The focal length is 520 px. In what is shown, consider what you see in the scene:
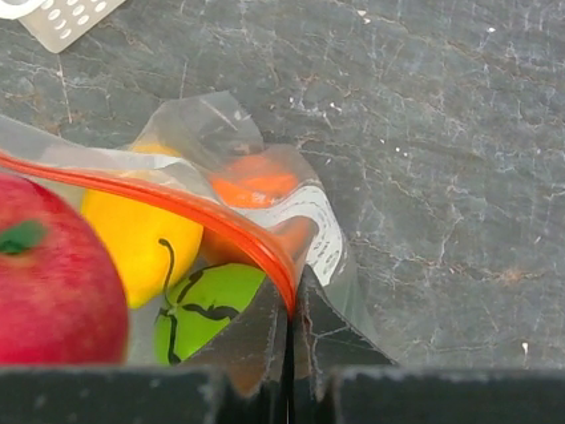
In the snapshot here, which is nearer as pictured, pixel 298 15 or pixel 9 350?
pixel 9 350

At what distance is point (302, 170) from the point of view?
1.253 ft

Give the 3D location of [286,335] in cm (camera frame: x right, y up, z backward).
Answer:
(0.1, -2.3, -9.9)

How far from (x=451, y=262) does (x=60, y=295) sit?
1.113 feet

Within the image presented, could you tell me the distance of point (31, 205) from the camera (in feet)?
0.384

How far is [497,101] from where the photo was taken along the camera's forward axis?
41.4cm

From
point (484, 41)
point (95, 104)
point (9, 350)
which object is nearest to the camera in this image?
point (9, 350)

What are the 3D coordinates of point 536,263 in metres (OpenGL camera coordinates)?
(0.203, -0.041, -0.406)

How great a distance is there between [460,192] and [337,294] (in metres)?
0.128

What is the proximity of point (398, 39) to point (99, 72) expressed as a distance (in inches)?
8.93

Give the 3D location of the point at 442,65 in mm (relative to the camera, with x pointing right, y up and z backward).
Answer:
(127, 116, -409)

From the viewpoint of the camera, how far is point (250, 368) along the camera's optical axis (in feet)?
0.255

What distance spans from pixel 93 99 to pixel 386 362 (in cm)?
34.0

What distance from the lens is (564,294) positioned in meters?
0.408

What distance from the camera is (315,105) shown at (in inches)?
15.38

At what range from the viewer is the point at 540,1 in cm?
42.7

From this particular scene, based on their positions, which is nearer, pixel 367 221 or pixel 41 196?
pixel 41 196

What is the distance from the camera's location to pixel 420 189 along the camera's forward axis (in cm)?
39.8

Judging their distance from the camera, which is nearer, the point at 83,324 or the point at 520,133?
the point at 83,324

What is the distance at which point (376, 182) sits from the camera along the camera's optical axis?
39.3 cm

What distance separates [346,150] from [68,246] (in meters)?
0.296

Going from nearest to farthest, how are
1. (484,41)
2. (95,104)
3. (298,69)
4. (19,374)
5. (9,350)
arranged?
(19,374) → (9,350) → (95,104) → (298,69) → (484,41)

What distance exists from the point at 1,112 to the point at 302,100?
0.688 ft
